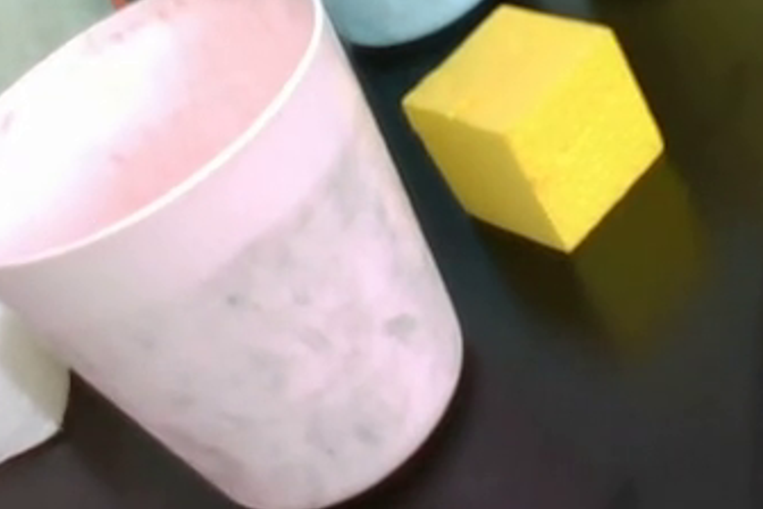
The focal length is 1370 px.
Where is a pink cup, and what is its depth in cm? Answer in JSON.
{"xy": [205, 239], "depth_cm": 21.3}
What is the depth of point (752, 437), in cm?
24.2
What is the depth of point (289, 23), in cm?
26.5
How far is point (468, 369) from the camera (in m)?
0.283
